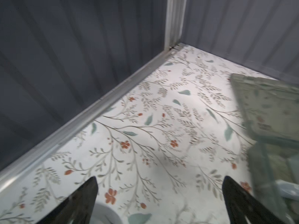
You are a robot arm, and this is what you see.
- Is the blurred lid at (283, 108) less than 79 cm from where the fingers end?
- yes
